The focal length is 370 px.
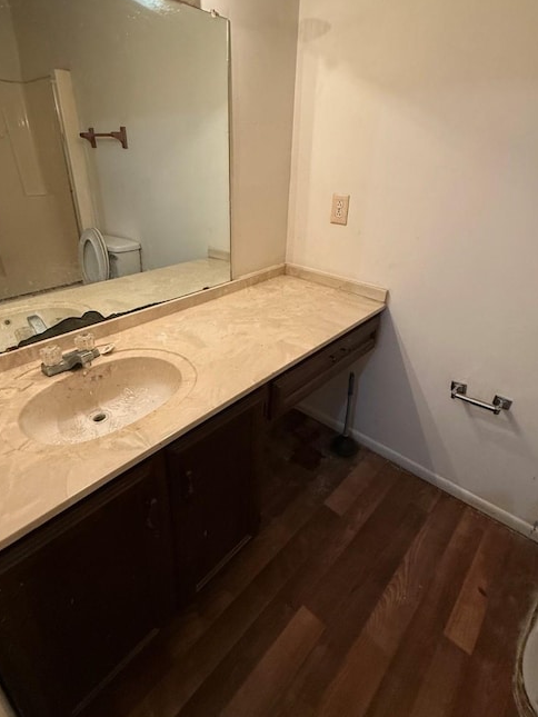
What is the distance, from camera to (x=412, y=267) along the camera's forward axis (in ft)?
4.68

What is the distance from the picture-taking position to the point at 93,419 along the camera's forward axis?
104cm

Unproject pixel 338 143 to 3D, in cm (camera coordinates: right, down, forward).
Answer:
(28, -87, 144)

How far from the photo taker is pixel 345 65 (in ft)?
4.32

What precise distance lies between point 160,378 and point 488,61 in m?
1.36

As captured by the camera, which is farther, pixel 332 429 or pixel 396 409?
pixel 332 429

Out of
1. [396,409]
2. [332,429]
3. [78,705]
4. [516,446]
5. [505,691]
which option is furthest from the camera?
[332,429]

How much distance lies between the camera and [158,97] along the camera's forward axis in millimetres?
1191

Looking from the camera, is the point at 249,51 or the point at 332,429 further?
the point at 332,429

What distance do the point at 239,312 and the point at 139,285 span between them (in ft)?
1.25

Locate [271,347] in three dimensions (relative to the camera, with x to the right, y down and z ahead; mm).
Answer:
(6, -43, 1185)

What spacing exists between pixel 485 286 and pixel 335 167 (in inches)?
29.3

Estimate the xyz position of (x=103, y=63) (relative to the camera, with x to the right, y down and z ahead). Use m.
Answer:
(-0.49, -0.88, 1.02)

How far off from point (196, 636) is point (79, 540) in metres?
0.69

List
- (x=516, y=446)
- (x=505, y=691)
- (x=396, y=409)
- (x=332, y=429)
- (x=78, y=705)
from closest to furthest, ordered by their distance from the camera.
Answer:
1. (x=78, y=705)
2. (x=505, y=691)
3. (x=516, y=446)
4. (x=396, y=409)
5. (x=332, y=429)

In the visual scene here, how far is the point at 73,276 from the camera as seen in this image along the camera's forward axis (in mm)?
1123

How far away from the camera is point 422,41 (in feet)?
3.73

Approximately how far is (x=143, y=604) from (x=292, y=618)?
1.69 ft

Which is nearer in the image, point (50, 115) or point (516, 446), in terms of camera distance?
point (50, 115)

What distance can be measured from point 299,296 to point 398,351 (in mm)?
487

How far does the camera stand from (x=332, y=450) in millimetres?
1915

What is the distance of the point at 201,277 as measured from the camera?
1.49m

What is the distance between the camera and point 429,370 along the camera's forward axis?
1.55m
